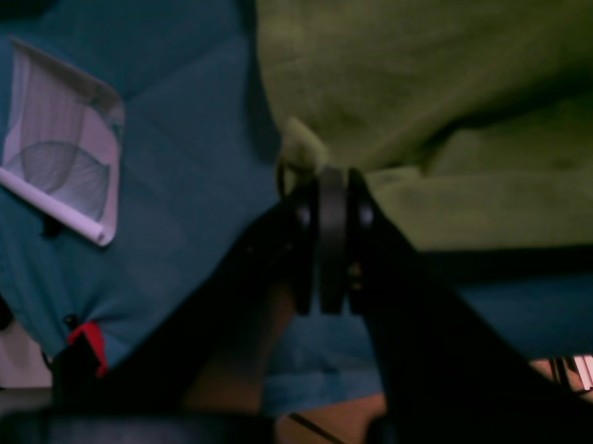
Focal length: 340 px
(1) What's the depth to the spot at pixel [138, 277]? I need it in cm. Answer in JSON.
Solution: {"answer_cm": 23.5}
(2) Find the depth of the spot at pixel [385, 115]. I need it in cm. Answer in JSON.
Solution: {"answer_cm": 13.6}
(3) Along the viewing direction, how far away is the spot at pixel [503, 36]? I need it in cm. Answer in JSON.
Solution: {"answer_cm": 11.0}
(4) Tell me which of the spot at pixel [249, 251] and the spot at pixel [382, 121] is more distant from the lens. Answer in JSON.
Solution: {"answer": "spot at pixel [382, 121]"}
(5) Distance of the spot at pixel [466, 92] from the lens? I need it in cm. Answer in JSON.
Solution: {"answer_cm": 12.0}
